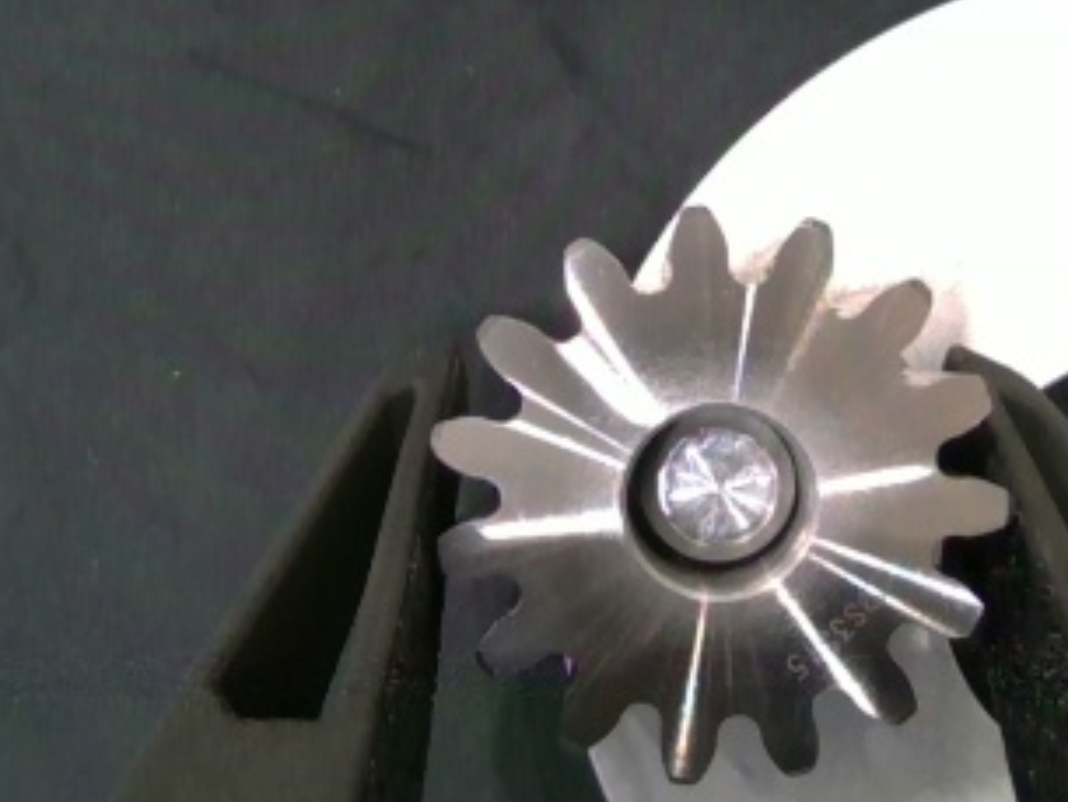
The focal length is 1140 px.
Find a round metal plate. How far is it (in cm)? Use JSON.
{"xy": [1066, 155], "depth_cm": 12.8}
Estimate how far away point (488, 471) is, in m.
0.10
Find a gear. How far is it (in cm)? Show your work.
Pixel: (723, 523)
Edge pixels: (702, 211), (737, 714)
Size in pixels = √((737 − 702)² + (714 − 211)²) = 504 px
Physical size ≈ 4.4 cm
Distance from the camera = focal length × physical size / size in pixels = 1140 × 4.4 / 504 = 10.0 cm
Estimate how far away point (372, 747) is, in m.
0.07
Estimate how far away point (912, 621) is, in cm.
9.6
